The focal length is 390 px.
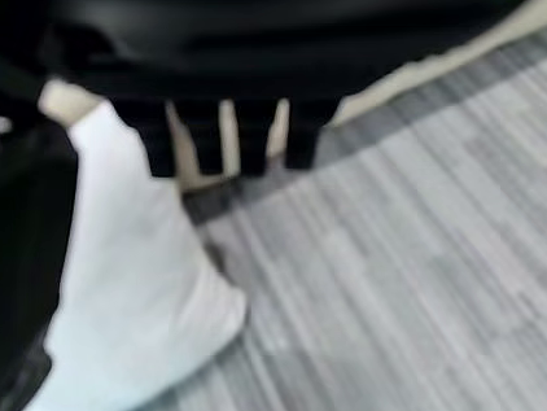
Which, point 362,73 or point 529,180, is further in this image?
point 529,180

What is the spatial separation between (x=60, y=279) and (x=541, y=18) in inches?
32.52

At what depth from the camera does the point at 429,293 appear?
586 millimetres

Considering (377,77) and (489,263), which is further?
(489,263)

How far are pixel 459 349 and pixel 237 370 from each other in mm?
306

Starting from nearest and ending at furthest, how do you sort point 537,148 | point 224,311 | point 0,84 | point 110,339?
point 0,84, point 110,339, point 224,311, point 537,148

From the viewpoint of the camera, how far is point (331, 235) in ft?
2.077

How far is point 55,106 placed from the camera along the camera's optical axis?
0.357 meters

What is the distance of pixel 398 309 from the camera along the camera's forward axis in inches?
22.91

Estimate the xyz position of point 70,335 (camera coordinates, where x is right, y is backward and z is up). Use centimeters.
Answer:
(-20.0, -38.0, -12.7)

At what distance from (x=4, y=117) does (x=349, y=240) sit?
590mm

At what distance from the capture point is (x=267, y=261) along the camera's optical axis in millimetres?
630

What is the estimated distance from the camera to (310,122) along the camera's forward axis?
0.363 ft

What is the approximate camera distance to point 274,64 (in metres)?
0.066

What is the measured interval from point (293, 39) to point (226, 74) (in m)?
0.015

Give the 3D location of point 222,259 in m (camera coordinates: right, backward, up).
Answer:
(-0.085, -0.641, -0.089)

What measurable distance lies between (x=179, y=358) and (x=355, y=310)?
0.259 m

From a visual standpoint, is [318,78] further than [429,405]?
No

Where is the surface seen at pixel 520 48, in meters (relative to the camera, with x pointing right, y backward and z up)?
(0.445, -0.719, 0.285)

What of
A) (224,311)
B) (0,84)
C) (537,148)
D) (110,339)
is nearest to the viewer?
(0,84)

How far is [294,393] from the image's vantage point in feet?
1.819

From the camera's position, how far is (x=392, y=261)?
608mm

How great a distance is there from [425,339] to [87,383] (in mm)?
437
